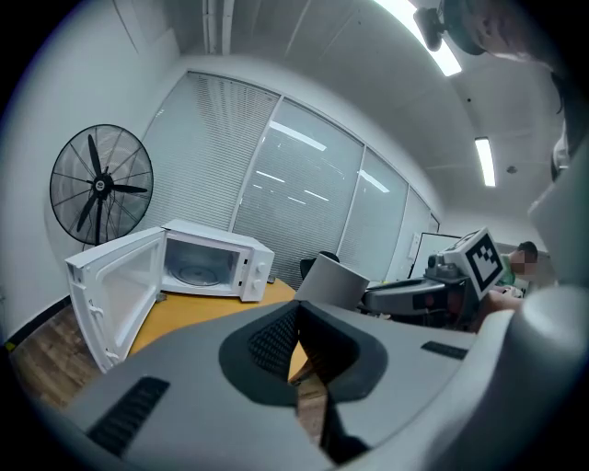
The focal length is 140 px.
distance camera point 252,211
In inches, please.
From the lens, point 252,211 is about 44.4in away.
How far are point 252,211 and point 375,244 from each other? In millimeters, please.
The direct distance between point 252,211 and point 375,244 works out to 1548mm.
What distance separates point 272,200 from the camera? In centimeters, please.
The camera is separated from point 272,200 by 117.3cm.
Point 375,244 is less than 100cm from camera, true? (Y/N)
N.
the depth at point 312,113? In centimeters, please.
Point 312,113 appears at a camera distance of 119.2cm.
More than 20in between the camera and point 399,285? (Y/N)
N.
